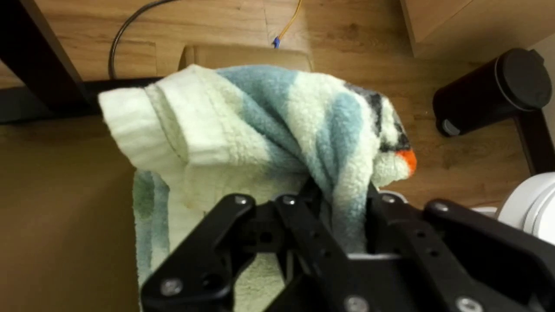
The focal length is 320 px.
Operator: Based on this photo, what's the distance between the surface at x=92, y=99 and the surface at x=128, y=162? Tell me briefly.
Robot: Around 452mm, point to point.
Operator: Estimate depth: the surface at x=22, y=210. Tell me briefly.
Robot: Close to 348mm.
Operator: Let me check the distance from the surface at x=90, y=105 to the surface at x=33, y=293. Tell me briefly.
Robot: Best guess: 523mm.
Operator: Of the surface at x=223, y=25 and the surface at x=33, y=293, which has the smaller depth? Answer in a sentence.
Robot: The surface at x=33, y=293 is nearer the lens.
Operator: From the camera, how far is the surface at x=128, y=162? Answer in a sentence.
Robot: The camera is 397mm from the surface at x=128, y=162.
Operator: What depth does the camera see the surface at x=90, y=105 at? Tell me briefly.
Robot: Depth: 742mm.
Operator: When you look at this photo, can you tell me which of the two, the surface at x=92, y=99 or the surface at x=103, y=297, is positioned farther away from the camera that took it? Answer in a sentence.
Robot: It would be the surface at x=92, y=99.
